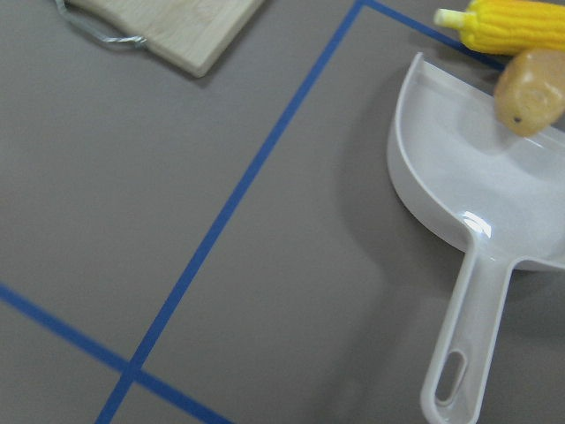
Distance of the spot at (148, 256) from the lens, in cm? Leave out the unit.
33.7
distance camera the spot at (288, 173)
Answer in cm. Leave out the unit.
36.3
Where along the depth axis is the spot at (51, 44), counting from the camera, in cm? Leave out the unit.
38.4
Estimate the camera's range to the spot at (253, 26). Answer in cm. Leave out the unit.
40.1
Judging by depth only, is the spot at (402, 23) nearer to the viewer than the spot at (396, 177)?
No
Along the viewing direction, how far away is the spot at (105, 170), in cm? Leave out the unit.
35.4
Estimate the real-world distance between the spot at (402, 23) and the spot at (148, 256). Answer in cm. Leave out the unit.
33.1
